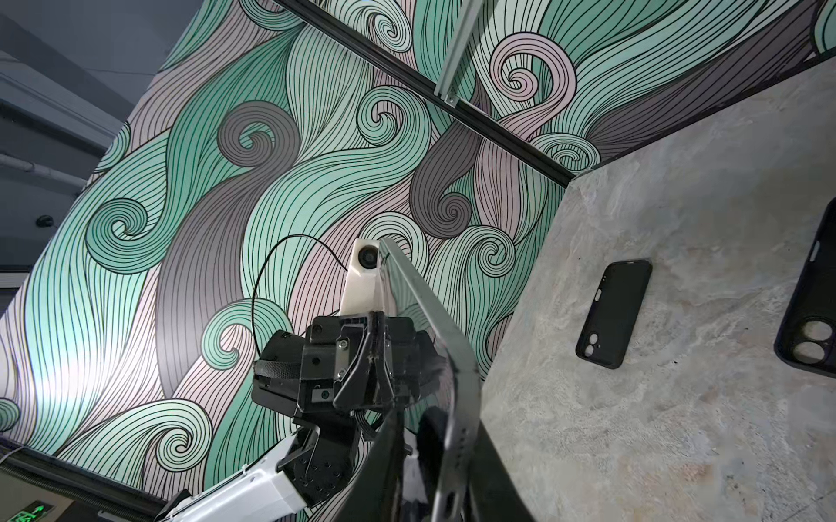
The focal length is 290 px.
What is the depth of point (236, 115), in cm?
65.7
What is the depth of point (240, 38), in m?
0.667
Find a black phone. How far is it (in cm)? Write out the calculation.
Position in the image: (616, 303)
Edges: (596, 363), (632, 260)
Size in the image = sqrt((632 - 596)^2 + (363 - 260)^2) = 109 px
Actual size: about 15.2 cm
Distance from the camera = focal length * actual size / size in the image = 290 * 15.2 / 109 = 40.4 cm
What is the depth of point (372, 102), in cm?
71.6
